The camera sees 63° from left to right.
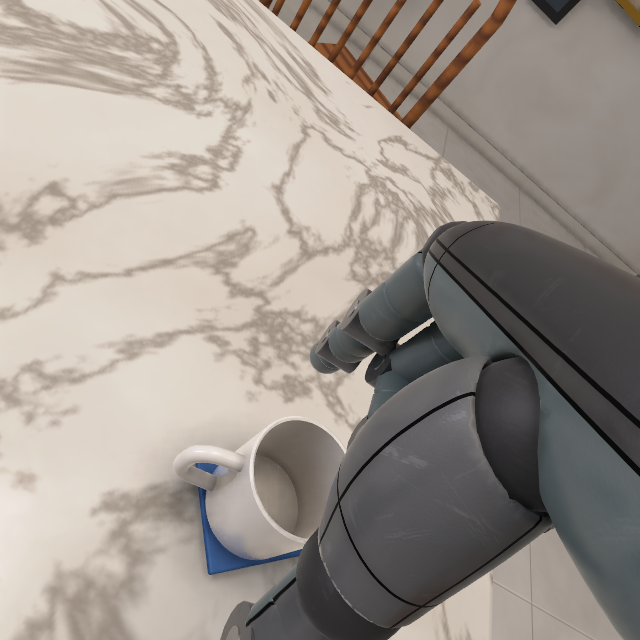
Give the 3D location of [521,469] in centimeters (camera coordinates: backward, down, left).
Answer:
(-8.1, 2.3, -3.2)

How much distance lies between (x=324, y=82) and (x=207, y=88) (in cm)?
24.9

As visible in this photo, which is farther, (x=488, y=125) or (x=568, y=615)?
(x=488, y=125)

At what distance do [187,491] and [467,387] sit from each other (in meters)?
0.336

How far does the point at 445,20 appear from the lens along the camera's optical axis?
2.681m

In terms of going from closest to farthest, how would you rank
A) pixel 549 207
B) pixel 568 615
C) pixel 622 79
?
pixel 568 615, pixel 622 79, pixel 549 207

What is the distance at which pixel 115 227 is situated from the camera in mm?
459

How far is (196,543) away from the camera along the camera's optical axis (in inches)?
14.39

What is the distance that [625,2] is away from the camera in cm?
238.0

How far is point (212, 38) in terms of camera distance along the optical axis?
0.698 m

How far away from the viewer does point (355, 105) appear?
2.748 feet

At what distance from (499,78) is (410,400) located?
3166mm

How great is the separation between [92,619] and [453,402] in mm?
320

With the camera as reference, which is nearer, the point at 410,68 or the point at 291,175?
the point at 291,175

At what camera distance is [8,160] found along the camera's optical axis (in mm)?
432

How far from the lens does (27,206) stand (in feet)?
1.381

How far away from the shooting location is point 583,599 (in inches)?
66.03

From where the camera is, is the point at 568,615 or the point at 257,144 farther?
the point at 568,615

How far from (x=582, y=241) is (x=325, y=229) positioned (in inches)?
126.07

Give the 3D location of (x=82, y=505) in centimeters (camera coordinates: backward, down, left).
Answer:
(-33.7, 12.1, 15.5)

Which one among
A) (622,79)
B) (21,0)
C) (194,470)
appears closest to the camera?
(194,470)

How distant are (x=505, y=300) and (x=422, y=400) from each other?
25 mm

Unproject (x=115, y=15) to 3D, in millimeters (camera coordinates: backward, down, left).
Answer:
(-606, -357, 239)
